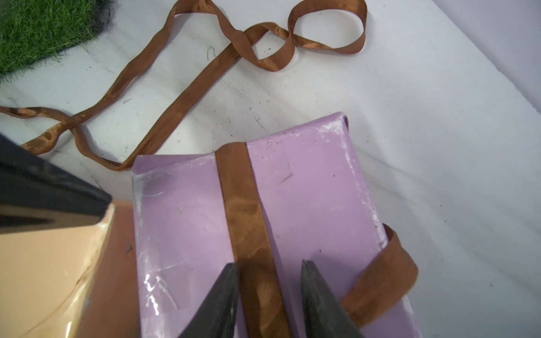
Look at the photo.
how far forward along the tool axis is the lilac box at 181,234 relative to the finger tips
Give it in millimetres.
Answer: 12 millimetres.
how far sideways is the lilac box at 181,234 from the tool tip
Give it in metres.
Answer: 0.046 metres left.
